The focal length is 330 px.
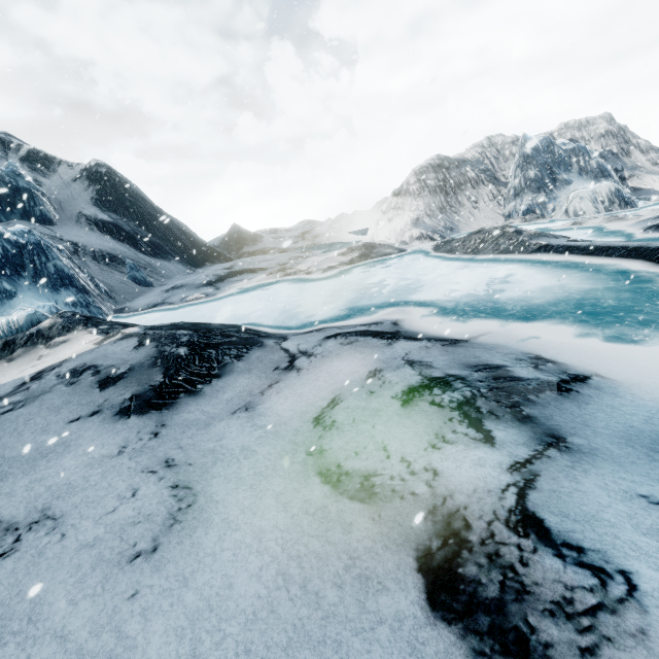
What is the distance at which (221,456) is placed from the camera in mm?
3910

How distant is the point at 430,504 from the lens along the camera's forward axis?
258 cm

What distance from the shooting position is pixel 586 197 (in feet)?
56.8

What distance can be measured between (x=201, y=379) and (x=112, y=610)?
3.87 meters

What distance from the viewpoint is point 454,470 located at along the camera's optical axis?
2.80 m

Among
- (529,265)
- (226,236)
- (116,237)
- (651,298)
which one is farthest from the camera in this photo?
(226,236)

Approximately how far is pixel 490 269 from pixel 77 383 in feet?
39.9

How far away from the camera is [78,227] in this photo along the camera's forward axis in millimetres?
23438

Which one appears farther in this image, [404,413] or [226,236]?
[226,236]

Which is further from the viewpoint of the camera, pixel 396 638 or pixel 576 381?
pixel 576 381

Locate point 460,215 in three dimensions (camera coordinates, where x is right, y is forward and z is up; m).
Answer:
(8.79, 22.06, 7.62)

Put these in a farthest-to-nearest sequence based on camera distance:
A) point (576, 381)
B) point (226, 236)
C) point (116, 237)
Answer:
point (226, 236) → point (116, 237) → point (576, 381)

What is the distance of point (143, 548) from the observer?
9.45 ft

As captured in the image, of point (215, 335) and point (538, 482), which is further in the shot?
point (215, 335)

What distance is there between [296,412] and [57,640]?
281cm

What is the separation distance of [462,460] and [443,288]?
8.47 meters

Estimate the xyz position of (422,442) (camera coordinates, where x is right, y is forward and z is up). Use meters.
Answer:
(0.90, 3.20, -1.09)

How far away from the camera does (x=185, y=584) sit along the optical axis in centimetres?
254

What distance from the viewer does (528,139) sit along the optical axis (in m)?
22.5

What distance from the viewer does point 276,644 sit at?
81.0 inches

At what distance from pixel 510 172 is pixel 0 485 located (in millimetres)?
28928

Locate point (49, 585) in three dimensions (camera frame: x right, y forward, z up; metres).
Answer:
(-2.27, 2.68, -2.08)

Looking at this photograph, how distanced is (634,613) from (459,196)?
2492cm
